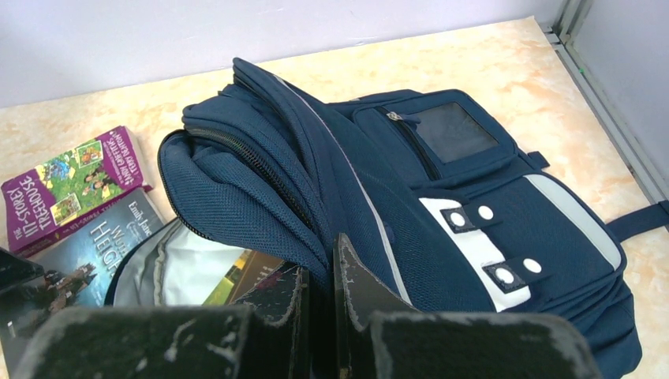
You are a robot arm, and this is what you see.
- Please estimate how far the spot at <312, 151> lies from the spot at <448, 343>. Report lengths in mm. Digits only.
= 128
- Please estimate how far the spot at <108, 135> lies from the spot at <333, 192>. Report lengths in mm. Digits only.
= 530
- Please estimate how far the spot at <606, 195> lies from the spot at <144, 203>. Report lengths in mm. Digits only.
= 580
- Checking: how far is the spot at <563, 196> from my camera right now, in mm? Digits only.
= 334
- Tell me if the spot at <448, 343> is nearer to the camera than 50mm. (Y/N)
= Y.
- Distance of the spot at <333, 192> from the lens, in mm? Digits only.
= 155
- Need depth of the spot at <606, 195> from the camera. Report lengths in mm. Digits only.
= 389
